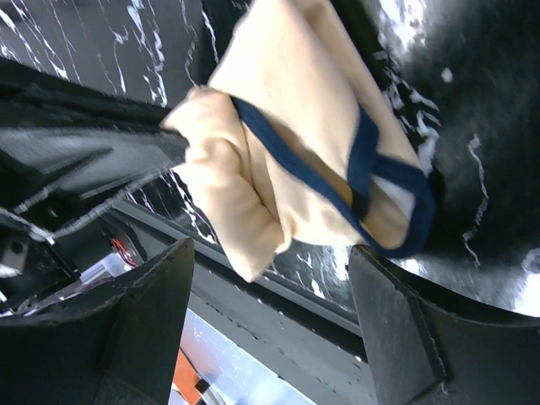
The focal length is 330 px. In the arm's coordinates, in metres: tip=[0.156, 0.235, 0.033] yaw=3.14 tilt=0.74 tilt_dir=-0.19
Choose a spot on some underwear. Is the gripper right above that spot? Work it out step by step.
Underwear: pixel (291, 135)
Spot straight below the gripper: (269, 249)
Gap right in the picture ≈ 0.001 m
Gap up in the picture ≈ 0.053 m
Picture right, in the arm's axes = (cos(yaw), sin(yaw)) = (cos(3.14), sin(3.14)) = (-1.000, 0.002)
Picture up, in the arm's axes = (-sin(yaw), cos(yaw)) = (-0.002, -1.000)
Move = gap right × picture right + gap up × picture up = 0.001 × (-1.000, 0.002) + 0.053 × (-0.002, -1.000) = (-0.001, -0.053) m
Target = tip + move = (0.156, 0.235) + (-0.001, -0.053) = (0.155, 0.182) m
Distance to move = √((-0.001)² + (-0.053)²) = 0.053 m
Lined up (within 0.02 m)? 0.053 ≥ 0.02, so no
